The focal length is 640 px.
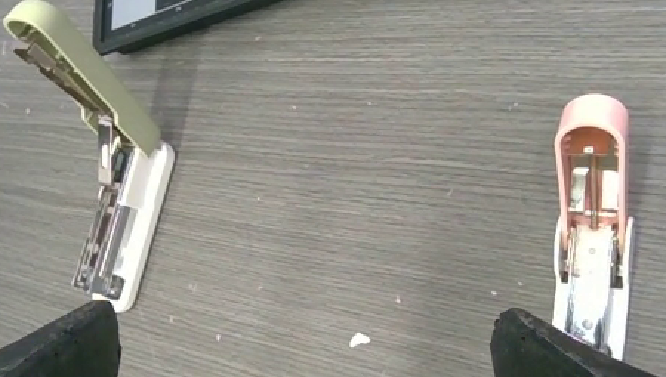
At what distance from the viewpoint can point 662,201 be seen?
259 mm

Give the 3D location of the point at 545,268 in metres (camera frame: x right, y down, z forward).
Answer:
(0.090, 0.034, 0.272)

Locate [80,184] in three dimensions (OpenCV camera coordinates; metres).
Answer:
(-0.165, -0.003, 0.414)

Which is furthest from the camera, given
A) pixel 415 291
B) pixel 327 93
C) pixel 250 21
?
pixel 250 21

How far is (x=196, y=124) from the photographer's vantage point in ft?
1.25

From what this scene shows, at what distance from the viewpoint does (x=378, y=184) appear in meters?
0.32

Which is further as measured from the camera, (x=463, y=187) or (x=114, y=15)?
(x=114, y=15)

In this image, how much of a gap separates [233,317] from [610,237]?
190 millimetres

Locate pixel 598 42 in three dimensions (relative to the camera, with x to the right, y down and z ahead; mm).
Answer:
(116, -63, 287)

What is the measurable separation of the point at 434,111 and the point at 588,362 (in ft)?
0.72

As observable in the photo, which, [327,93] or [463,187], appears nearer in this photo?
[463,187]

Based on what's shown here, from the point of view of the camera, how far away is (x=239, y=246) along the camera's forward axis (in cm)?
34.6

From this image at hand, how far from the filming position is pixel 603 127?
0.21m

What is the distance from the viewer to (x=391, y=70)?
0.33m

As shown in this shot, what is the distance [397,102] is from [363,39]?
4.3 cm

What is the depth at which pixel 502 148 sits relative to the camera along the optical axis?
29.4cm

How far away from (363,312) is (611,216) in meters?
0.12

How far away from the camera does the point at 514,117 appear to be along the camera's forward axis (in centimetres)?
29.6

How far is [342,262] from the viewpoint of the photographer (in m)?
0.32

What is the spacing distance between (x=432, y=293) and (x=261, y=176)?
0.12m

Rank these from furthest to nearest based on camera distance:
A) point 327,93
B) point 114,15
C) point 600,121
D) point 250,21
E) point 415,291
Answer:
point 114,15 > point 250,21 > point 327,93 > point 415,291 > point 600,121

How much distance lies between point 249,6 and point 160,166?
10.5 cm

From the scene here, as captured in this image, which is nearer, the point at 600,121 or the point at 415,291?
the point at 600,121
